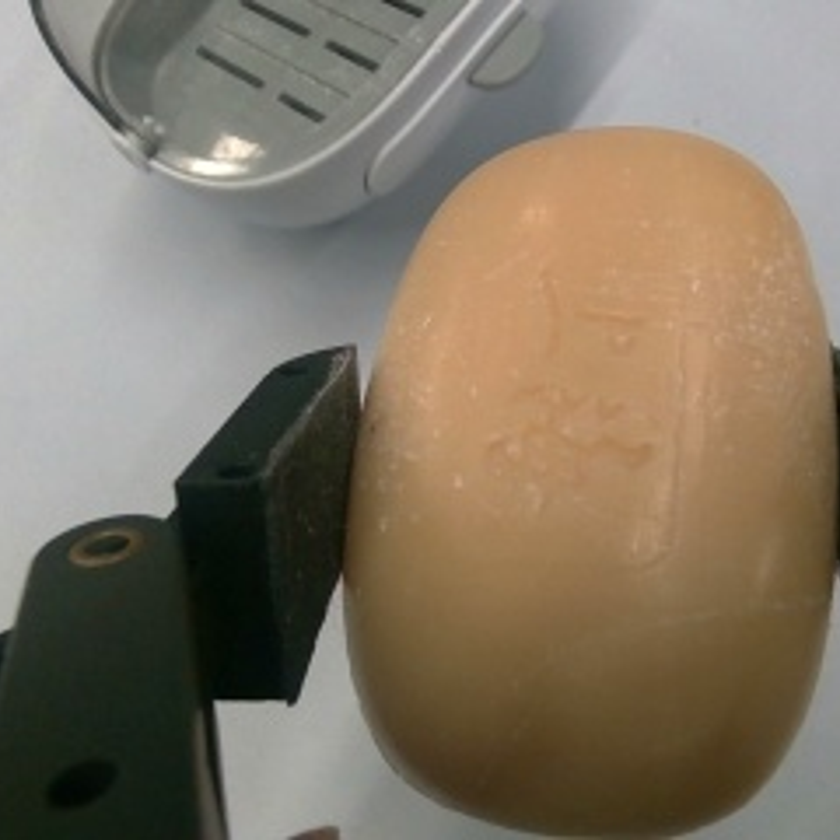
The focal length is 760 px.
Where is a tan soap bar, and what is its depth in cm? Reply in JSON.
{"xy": [589, 533], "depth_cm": 7.8}
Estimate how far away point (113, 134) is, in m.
0.158
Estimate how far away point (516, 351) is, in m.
0.086
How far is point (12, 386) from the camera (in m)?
0.198
